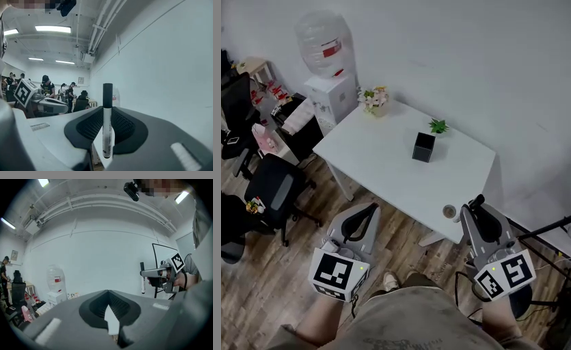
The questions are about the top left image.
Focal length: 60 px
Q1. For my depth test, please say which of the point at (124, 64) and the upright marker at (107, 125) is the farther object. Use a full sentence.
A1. Of the point at (124, 64) and the upright marker at (107, 125), the camera is farther from the point at (124, 64).

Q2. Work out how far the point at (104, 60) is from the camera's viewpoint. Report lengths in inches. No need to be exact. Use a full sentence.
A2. In camera coordinates, the point at (104, 60) has a depth of 80 inches.

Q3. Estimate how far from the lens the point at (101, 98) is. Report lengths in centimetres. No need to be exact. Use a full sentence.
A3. The distance between the lens and the point at (101, 98) is 223 centimetres.

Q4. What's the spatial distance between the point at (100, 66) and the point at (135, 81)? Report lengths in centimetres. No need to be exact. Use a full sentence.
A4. From the point at (100, 66) to the point at (135, 81) it is 186 centimetres.

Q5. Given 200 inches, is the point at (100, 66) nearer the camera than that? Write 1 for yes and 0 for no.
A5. 1

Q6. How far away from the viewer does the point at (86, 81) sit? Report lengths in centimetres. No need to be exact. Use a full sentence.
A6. The point at (86, 81) lies at roughly 488 centimetres from the camera.

